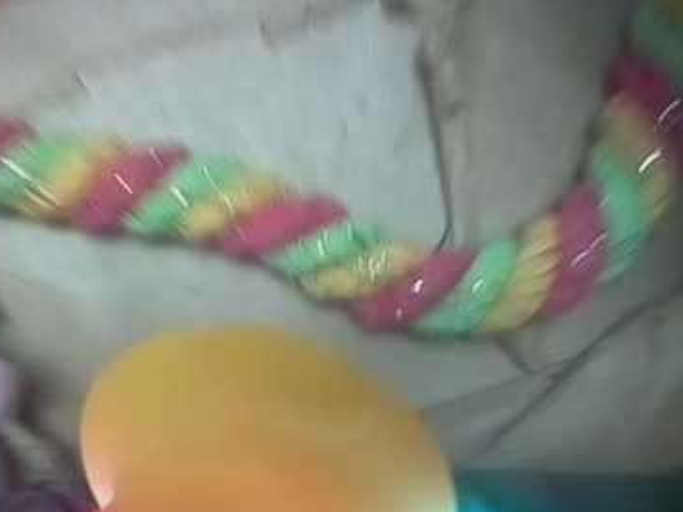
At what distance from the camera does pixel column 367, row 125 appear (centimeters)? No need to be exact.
14 centimeters.
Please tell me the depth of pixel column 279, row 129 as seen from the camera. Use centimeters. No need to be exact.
14 centimeters.
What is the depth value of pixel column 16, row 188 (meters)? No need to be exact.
0.12 meters.
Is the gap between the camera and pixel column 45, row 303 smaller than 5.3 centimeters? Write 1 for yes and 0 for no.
0
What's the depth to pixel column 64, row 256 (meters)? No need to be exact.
0.13 meters.
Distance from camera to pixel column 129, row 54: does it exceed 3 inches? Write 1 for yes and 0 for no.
1
